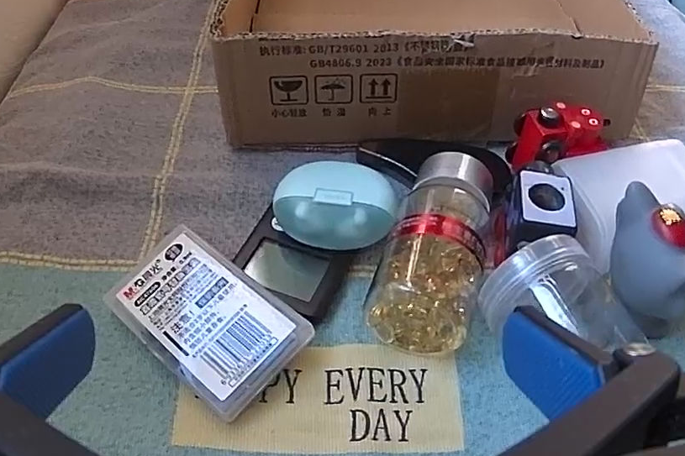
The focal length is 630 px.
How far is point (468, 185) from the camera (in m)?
0.284
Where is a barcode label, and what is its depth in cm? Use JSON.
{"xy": [208, 322], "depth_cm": 26.3}
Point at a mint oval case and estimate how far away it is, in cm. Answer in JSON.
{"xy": [334, 204], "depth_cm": 29.0}
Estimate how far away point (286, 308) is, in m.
0.262
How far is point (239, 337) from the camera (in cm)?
25.6
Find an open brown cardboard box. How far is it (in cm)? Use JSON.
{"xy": [434, 78], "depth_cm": 32.8}
